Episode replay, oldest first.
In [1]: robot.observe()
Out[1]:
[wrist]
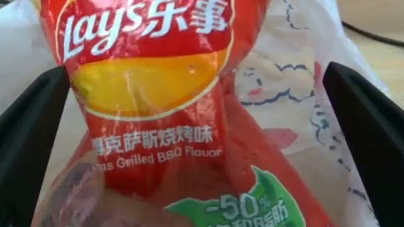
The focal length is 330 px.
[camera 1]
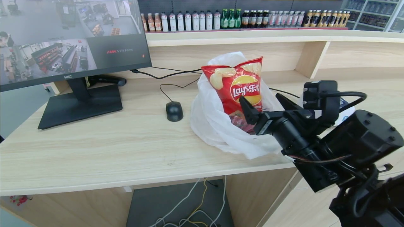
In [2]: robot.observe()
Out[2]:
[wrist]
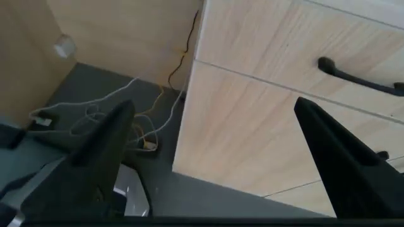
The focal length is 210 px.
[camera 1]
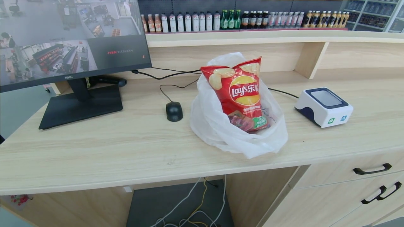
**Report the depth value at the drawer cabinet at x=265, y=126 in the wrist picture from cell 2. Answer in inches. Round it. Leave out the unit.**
18

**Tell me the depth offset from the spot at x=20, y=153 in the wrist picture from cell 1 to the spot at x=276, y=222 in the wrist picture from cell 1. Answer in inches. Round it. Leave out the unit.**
2

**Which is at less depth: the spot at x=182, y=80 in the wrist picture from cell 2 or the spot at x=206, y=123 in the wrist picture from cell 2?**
spot at x=206, y=123 in the wrist picture from cell 2

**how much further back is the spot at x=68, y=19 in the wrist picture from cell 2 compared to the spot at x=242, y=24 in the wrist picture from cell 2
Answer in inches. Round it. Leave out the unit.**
26

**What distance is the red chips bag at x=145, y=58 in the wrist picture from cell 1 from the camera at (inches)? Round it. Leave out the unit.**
4

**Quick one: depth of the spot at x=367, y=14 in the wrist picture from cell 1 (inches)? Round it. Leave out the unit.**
16

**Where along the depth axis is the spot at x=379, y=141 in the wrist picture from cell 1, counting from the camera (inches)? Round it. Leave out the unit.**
4

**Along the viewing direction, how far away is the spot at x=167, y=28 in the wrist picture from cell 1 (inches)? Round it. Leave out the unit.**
4

